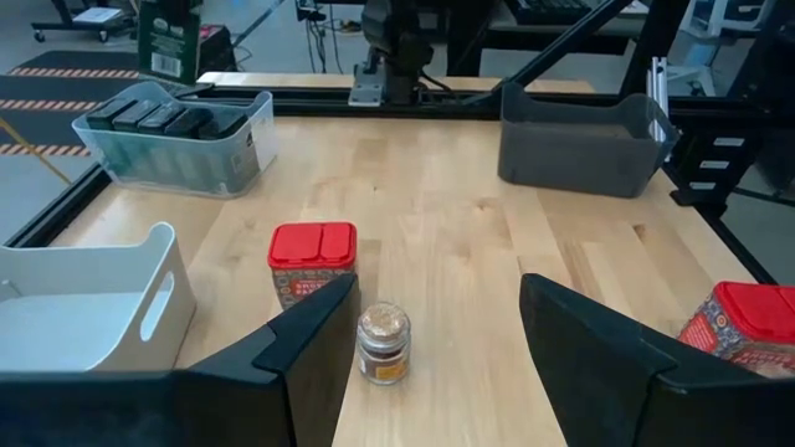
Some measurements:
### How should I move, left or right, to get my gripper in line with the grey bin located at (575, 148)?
right

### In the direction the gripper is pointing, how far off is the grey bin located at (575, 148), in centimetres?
37.0 cm

